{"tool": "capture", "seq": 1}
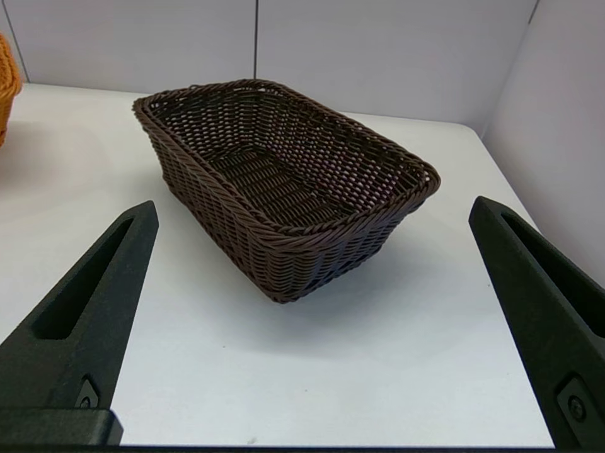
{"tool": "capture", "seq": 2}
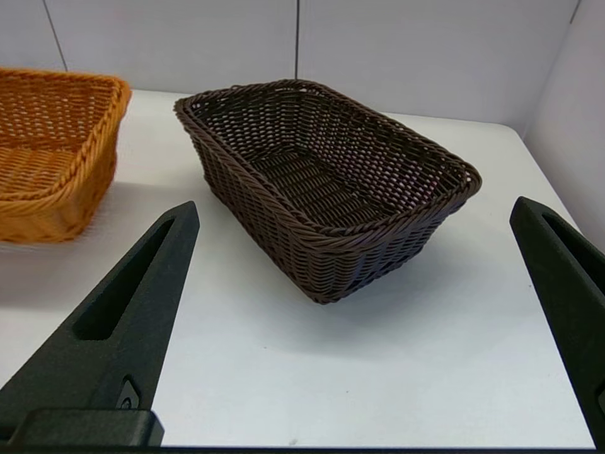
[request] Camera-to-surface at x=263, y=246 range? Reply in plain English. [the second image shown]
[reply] Roughly 0.419 metres.
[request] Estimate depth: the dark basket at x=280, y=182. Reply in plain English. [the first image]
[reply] 0.510 metres from the camera.
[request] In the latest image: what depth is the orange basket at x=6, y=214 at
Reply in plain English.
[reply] Roughly 0.319 metres.
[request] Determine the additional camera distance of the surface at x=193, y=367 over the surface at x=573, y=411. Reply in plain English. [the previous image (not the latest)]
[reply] The surface at x=193, y=367 sits 0.223 metres further back.
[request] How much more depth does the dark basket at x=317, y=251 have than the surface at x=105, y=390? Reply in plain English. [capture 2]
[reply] Approximately 0.245 metres.
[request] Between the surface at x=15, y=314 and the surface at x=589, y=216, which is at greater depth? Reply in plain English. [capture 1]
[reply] That's the surface at x=589, y=216.
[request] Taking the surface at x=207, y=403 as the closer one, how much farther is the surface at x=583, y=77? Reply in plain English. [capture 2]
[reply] Close to 0.288 metres.
